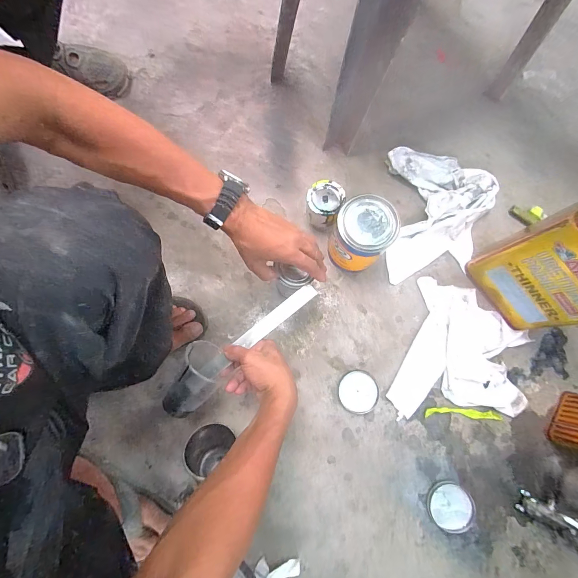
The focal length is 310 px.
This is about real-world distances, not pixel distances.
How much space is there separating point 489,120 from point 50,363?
912 millimetres

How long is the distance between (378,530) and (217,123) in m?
0.873

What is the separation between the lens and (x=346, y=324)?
1.999ft

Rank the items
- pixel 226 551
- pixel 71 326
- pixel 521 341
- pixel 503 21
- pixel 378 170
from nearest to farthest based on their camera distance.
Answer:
pixel 71 326 → pixel 226 551 → pixel 521 341 → pixel 378 170 → pixel 503 21

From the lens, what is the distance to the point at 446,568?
52.3cm

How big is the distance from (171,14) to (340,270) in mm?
744

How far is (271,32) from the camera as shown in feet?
2.442

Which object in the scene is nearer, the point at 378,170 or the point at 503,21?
the point at 378,170

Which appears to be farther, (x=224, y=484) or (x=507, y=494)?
(x=507, y=494)

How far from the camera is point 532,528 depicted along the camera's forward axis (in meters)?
0.529

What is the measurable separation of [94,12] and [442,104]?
849mm

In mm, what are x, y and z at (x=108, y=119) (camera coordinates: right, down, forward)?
(-177, -166, 303)

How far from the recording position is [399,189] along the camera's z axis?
67.1 centimetres

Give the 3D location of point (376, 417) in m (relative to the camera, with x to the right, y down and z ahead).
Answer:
(0.163, 0.239, 0.572)

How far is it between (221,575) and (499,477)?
52.8cm

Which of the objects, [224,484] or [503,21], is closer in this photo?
[224,484]

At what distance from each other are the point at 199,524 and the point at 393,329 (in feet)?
1.481

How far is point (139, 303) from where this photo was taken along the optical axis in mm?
296

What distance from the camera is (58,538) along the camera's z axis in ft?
1.006

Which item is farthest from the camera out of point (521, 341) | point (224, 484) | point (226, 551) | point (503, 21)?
point (503, 21)

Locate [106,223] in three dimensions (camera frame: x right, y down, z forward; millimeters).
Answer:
(-137, -50, 231)

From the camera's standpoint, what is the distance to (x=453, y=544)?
532 millimetres

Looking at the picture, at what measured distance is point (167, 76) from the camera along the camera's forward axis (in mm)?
714
